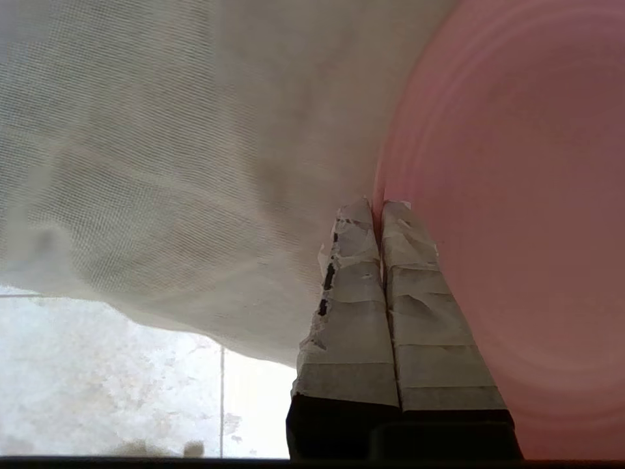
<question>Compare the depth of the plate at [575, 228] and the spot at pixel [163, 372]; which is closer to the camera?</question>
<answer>The plate at [575, 228], by the look of it.</answer>
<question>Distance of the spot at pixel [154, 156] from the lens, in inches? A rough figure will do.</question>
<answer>Its depth is about 5 in.</answer>
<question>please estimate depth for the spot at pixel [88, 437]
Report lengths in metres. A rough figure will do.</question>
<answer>Roughly 0.57 m from the viewpoint.</answer>
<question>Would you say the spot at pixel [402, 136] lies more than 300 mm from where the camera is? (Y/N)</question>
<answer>N.</answer>
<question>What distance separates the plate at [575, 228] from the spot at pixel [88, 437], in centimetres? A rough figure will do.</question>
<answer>Best guess: 63 cm.</answer>
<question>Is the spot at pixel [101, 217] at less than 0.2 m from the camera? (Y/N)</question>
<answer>Y.</answer>
